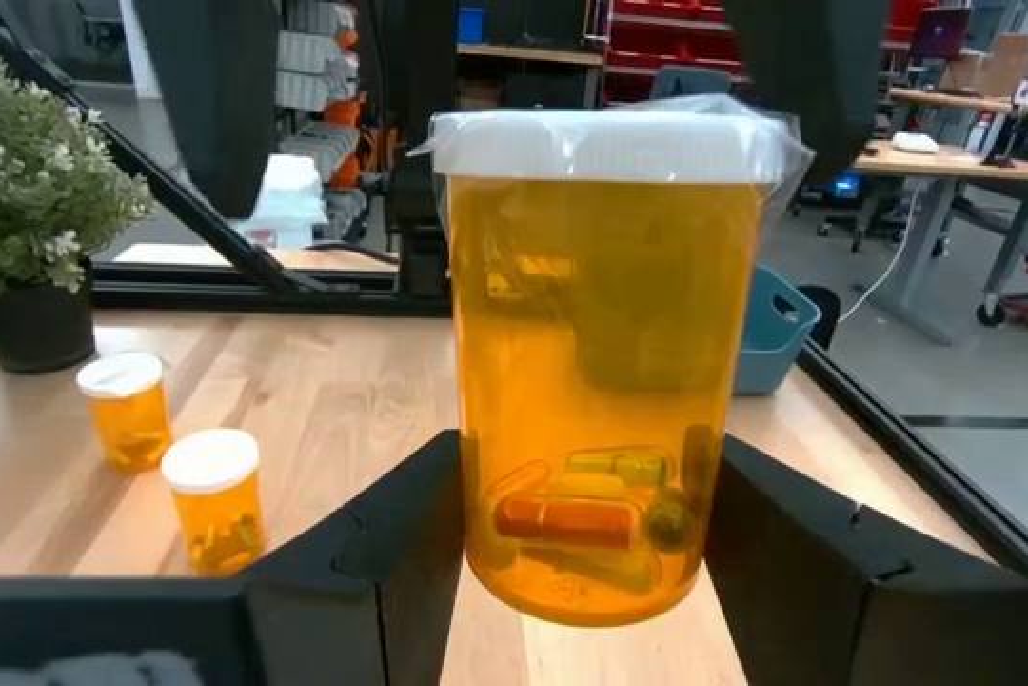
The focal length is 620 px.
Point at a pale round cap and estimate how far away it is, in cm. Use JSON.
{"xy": [210, 460], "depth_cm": 30.7}
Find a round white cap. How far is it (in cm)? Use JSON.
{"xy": [657, 145], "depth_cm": 6.4}
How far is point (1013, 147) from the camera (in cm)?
269.6
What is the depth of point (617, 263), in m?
0.070
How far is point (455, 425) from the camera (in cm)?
46.1
